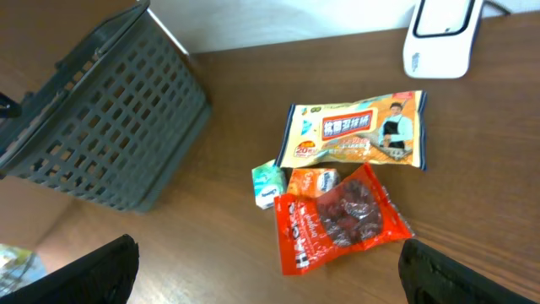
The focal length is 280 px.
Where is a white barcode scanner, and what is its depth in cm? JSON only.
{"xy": [445, 22], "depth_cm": 40.5}
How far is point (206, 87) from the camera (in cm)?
83.0
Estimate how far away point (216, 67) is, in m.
0.876
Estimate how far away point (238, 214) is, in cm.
48.7
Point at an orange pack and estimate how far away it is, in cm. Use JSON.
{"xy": [312, 181], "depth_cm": 41.4}
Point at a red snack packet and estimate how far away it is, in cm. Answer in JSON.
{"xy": [332, 225], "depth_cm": 34.6}
